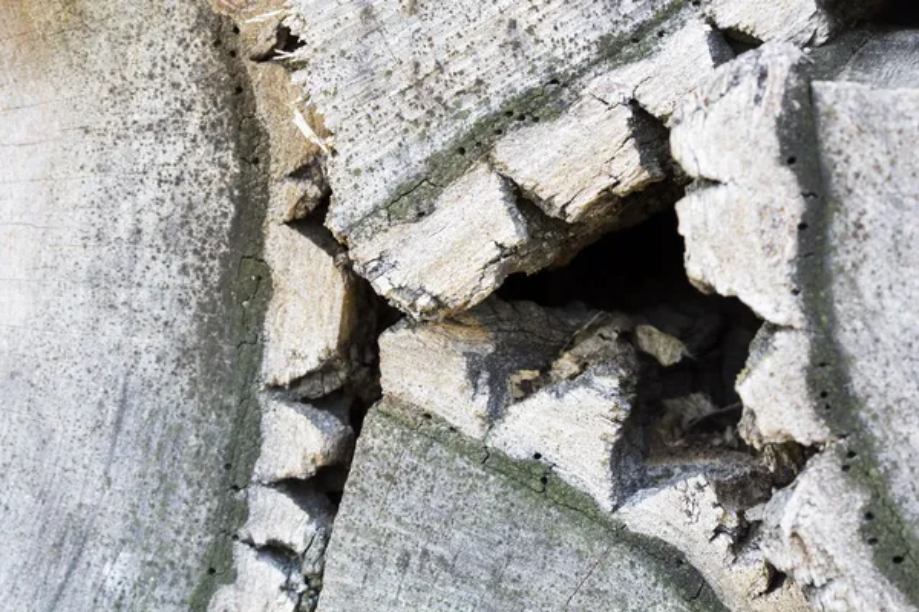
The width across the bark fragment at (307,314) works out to two centimetres.
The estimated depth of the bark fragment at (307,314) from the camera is thirty-five centimetres.
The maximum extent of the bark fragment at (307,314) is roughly four centimetres.
